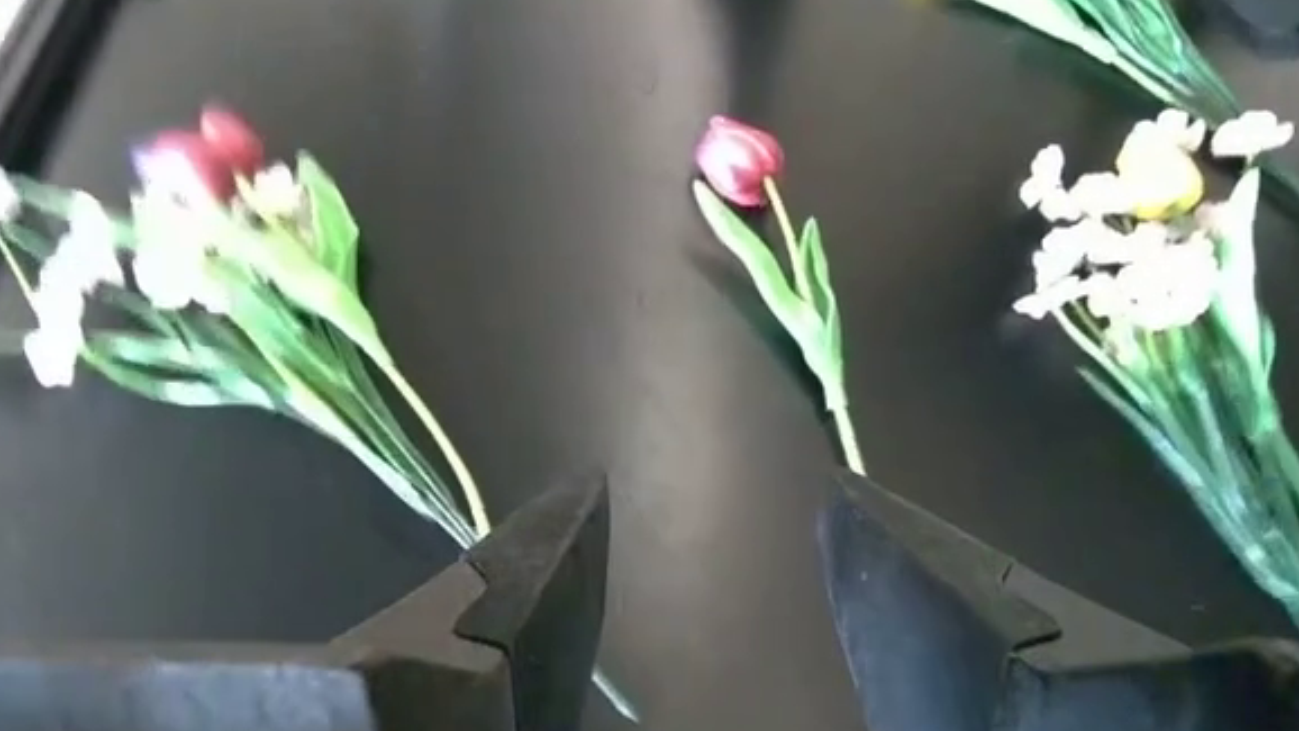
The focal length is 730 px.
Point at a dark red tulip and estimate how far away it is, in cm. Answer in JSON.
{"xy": [738, 151], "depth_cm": 34.7}
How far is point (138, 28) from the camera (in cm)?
38.5
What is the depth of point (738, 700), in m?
0.281
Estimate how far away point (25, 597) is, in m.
0.275
